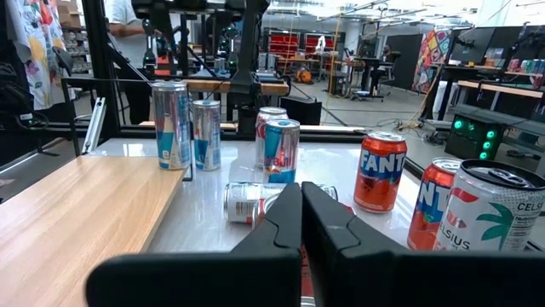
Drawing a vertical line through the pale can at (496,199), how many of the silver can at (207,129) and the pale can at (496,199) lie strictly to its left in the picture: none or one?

one

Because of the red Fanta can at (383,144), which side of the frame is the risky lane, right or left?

right

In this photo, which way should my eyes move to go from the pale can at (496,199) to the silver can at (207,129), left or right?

left

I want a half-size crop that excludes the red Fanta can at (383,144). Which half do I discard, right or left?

right

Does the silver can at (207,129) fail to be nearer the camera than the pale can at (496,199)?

yes

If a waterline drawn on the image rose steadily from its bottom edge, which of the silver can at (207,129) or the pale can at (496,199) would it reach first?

the pale can

